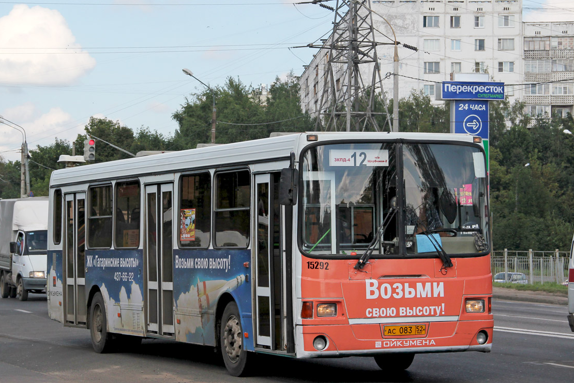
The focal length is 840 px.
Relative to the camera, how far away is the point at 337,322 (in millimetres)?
8801

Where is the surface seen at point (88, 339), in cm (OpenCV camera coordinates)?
(-374, 278, 1589)

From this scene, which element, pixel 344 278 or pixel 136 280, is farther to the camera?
pixel 136 280

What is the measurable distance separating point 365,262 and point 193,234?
3.01 metres

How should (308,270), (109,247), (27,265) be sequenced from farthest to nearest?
1. (27,265)
2. (109,247)
3. (308,270)

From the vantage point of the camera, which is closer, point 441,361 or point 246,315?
point 246,315

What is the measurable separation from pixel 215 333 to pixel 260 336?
1128mm

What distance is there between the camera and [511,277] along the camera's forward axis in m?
32.5

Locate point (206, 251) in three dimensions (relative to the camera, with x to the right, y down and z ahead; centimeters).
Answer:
(-103, 76, 1072)

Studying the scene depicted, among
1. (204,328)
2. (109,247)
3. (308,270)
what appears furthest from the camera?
(109,247)

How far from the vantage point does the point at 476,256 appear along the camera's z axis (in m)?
9.29

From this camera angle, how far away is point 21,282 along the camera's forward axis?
2659cm

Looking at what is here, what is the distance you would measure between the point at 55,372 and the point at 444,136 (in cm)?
569

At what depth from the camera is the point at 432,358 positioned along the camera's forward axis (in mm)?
11949

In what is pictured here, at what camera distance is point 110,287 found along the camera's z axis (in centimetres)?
1316

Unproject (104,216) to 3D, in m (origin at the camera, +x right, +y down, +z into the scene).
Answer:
(-2.90, 0.40, 13.43)

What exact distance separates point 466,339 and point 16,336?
1026 centimetres

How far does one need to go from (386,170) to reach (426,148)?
59 centimetres

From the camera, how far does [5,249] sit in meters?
28.5

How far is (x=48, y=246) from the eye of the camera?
15.3m

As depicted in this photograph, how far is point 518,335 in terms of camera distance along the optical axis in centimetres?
1466

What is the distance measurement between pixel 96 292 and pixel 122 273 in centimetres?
116
